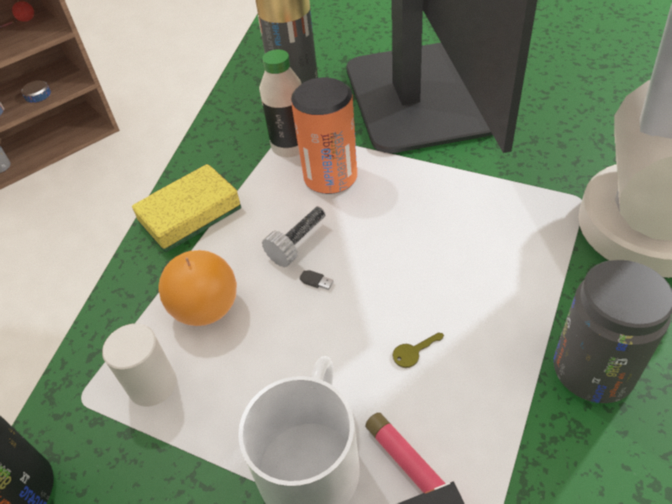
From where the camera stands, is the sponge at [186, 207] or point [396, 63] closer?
Between the sponge at [186, 207] and point [396, 63], the one that comes first in depth is the sponge at [186, 207].
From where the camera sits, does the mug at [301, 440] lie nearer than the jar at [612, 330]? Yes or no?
No
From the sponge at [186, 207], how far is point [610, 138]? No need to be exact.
The distance from the sponge at [186, 207] to point [610, 138] is 52 cm.
